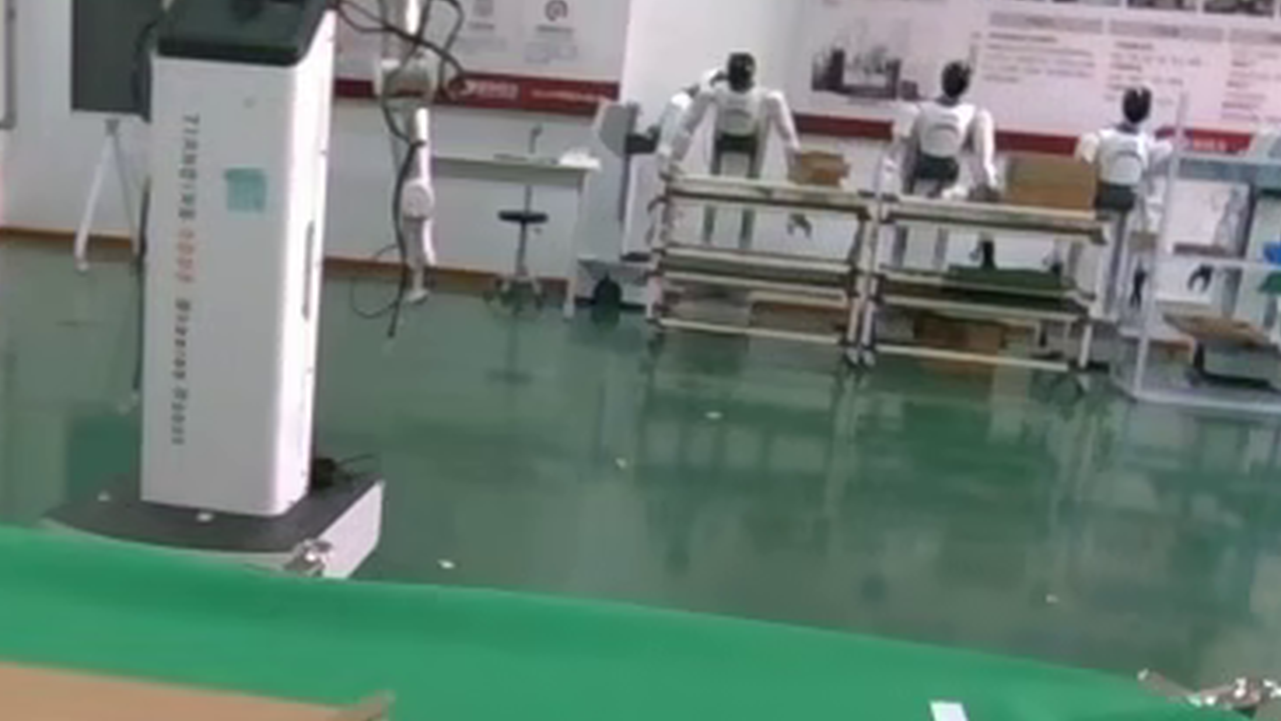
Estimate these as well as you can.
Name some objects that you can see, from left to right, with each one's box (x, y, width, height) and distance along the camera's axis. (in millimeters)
black stool: [490, 206, 60, 109], 6770 mm
white humanoid robot: [658, 52, 144, 196], 6406 mm
brown cardboard box: [791, 150, 59, 39], 6441 mm
white humanoid robot: [878, 60, 116, 206], 6315 mm
brown cardboard box: [1004, 150, 92, 64], 6232 mm
white humanoid robot: [1064, 88, 105, 227], 6102 mm

